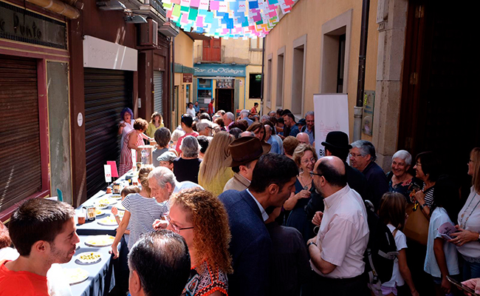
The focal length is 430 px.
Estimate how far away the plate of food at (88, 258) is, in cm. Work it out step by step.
Opposite edges: (75, 259), (101, 258)
True size ~ 27.3 cm
Size in pixels = sqrt((101 - 75)**2 + (259 - 258)**2) = 26 px
Distance from the camera = focal length * true size / size in pixels = 430 * 27.3 / 26 = 451.5 cm
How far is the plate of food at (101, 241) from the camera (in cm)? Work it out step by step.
Opposite edges: (84, 241), (113, 240)
True size ~ 33.1 cm
Size in pixels = sqrt((113 - 84)**2 + (241 - 240)**2) = 29 px
Distance from the camera = focal length * true size / size in pixels = 430 * 33.1 / 29 = 490.8 cm
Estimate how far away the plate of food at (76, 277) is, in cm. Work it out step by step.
Opposite edges: (65, 274), (89, 274)
True size ~ 21.6 cm
Size in pixels = 89 - 65 = 24 px
Distance from the camera = focal length * true size / size in pixels = 430 * 21.6 / 24 = 387.0 cm
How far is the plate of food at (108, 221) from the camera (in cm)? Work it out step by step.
Opposite edges: (97, 221), (116, 219)
True size ~ 24.7 cm
Size in pixels = sqrt((116 - 97)**2 + (221 - 219)**2) = 19 px
Distance from the camera = focal length * true size / size in pixels = 430 * 24.7 / 19 = 559.0 cm
